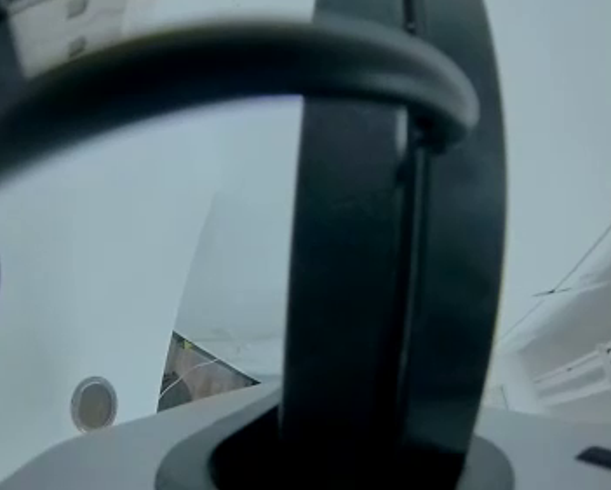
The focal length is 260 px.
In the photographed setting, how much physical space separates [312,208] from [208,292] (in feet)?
3.54

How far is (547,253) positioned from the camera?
0.78m

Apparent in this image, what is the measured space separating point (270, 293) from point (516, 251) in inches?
37.37

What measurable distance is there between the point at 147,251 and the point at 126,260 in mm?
46

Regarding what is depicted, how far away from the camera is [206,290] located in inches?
40.34

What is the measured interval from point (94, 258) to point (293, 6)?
444mm

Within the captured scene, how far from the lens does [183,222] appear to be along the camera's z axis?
1.546ft

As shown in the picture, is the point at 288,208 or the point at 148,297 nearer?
the point at 148,297

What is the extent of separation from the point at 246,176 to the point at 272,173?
0.204ft

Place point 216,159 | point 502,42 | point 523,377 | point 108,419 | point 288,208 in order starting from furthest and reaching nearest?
point 523,377 → point 288,208 → point 216,159 → point 502,42 → point 108,419

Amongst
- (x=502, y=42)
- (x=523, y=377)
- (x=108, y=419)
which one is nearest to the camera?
(x=108, y=419)

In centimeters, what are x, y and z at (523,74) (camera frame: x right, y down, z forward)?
(40.2, -32.6, 34.7)

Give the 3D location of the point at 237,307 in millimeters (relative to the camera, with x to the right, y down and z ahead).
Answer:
(-307, 281, 1157)

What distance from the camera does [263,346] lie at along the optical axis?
1.60 meters

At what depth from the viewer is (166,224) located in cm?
42.0

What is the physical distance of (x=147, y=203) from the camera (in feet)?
1.24

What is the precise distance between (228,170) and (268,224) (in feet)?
0.64

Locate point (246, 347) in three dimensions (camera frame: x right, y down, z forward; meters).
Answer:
(-0.392, 0.670, 1.645)

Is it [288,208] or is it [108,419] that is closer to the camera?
[108,419]

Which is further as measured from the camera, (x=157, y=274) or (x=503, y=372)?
(x=503, y=372)

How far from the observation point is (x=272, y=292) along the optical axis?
3.379 ft

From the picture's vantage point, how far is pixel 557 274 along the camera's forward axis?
2.951ft

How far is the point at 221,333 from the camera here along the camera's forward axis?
4.711 ft
